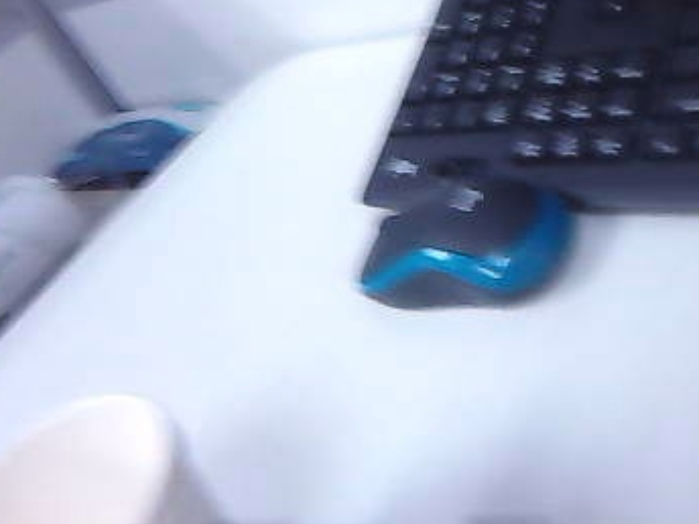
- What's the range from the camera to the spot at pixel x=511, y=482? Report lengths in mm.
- 296 mm
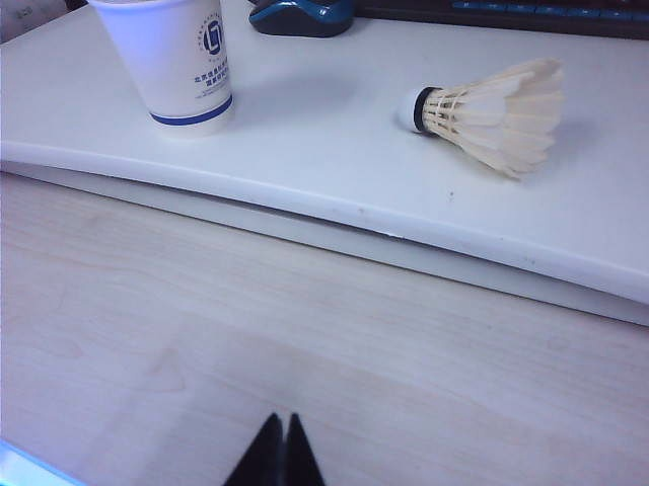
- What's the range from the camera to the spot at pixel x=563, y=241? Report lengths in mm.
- 216 mm
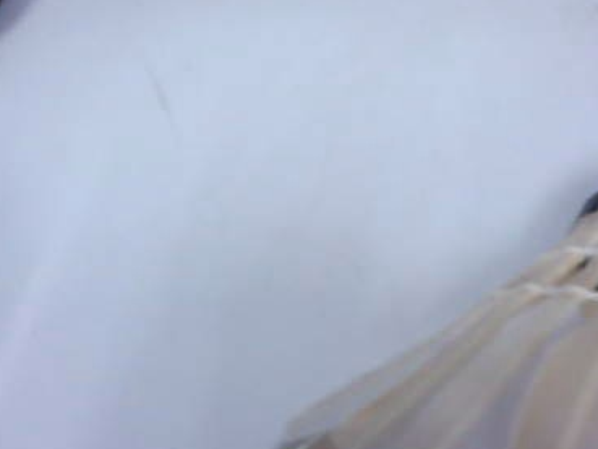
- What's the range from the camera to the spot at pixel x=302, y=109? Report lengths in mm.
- 193 mm
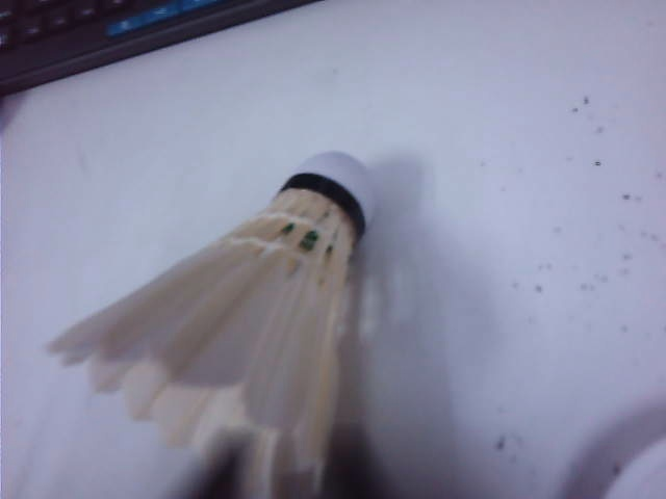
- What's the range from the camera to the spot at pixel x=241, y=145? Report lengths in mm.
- 185 mm
